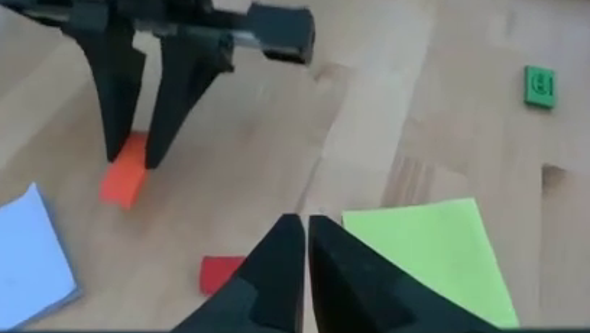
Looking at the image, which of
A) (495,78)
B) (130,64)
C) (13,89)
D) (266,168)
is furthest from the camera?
(495,78)

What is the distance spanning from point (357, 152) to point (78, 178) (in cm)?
18.3

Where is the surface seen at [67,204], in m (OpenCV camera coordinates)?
(-0.139, 0.023, 0.277)

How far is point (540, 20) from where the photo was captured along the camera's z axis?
0.436 m

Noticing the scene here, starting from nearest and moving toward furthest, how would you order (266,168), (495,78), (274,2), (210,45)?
(210,45) < (266,168) < (495,78) < (274,2)

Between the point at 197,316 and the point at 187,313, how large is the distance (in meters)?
0.192

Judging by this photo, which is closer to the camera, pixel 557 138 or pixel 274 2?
pixel 557 138

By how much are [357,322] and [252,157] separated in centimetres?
24.6

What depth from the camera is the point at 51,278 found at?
0.239m

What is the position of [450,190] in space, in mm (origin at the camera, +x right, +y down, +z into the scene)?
(98, 15, 304)

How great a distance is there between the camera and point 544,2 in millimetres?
457

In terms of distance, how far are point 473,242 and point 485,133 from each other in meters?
0.108

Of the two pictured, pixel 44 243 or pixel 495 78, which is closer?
pixel 44 243

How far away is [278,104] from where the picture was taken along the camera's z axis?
34.4cm

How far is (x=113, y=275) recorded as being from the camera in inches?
9.86

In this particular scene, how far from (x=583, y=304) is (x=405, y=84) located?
187mm

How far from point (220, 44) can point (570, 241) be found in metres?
0.232

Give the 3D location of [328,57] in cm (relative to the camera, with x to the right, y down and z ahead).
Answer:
(2.7, -8.9, 38.3)

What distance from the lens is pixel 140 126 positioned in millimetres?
321

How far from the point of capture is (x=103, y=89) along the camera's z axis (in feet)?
0.835

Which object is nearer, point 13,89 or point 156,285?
point 156,285

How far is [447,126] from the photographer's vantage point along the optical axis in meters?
0.340

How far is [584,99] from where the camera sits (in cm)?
36.9
